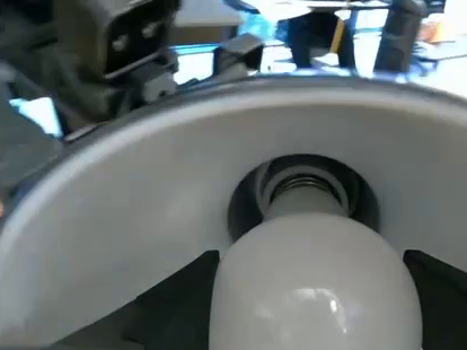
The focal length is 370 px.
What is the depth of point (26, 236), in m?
0.07
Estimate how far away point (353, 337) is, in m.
0.08
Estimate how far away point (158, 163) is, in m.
0.09
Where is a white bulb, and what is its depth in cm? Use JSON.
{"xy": [315, 329], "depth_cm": 7.8}
